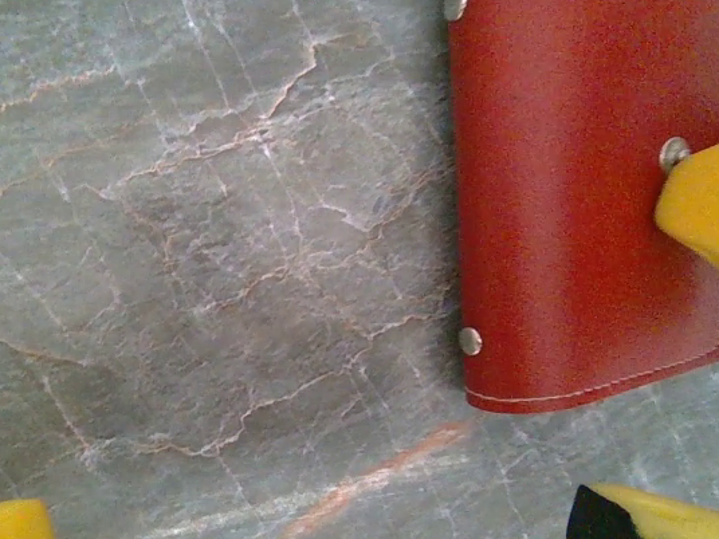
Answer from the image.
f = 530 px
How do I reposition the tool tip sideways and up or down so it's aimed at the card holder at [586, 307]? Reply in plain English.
Correction is 6.1 cm right and 2.3 cm up.
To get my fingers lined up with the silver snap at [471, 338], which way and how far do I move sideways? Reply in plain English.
Roughly 3.7 cm right.
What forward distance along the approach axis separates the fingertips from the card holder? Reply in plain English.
I'd say 3.7 cm.
